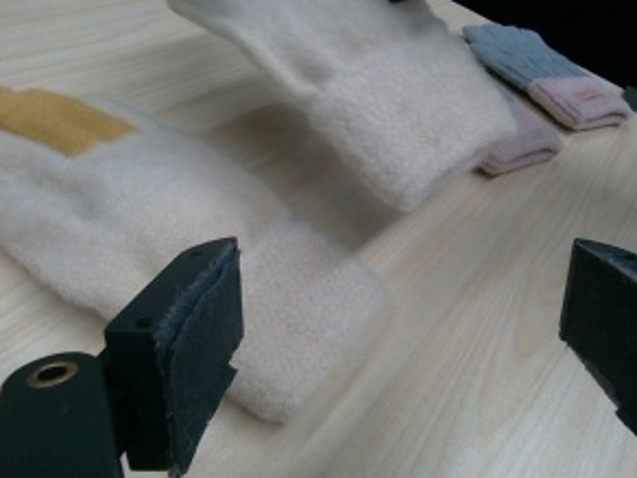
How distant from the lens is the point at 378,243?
0.741ft

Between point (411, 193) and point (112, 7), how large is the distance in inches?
10.93

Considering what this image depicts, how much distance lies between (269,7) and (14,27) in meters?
0.200

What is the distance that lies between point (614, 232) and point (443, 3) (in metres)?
0.318

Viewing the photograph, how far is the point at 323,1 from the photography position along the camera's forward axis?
176 mm

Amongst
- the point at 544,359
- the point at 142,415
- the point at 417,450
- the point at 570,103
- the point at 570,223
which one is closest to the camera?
the point at 142,415

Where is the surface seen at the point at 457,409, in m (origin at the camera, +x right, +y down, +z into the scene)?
(0.053, 0.064, 0.174)

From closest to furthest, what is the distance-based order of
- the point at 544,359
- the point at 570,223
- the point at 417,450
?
the point at 417,450
the point at 544,359
the point at 570,223

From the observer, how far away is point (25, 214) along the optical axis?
18.6cm

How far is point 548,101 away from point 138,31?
293 mm

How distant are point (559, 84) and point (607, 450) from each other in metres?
0.289

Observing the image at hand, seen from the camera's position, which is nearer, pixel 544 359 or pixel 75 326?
pixel 75 326

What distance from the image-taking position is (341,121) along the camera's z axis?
0.539 ft

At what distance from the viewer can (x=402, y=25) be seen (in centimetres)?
18.3

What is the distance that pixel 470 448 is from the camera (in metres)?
0.165

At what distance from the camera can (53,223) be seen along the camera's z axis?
181 millimetres

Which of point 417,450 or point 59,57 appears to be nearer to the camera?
point 417,450

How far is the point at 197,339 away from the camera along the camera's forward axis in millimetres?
75

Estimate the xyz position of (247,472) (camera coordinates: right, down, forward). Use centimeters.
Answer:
(-2.2, 7.3, 15.0)

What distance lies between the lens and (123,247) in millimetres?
175

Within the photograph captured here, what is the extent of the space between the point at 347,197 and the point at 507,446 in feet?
0.444

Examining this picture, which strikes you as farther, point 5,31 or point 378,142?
point 5,31

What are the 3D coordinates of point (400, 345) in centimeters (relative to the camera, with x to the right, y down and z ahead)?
(3.3, 4.3, 19.0)
